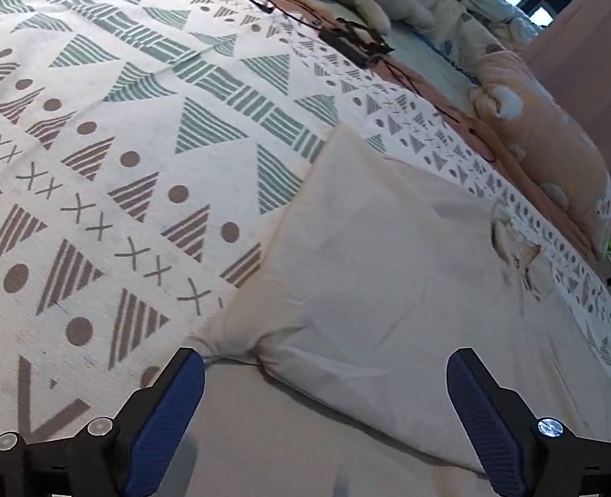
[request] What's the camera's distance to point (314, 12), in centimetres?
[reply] 64.9 cm.
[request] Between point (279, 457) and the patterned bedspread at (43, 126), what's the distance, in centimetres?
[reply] 26.5 cm.
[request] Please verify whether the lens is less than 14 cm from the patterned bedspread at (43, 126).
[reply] No.
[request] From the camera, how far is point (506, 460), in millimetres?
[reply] 64 mm.
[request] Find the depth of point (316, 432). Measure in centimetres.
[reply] 18.9 cm.
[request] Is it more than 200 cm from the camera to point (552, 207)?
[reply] No.
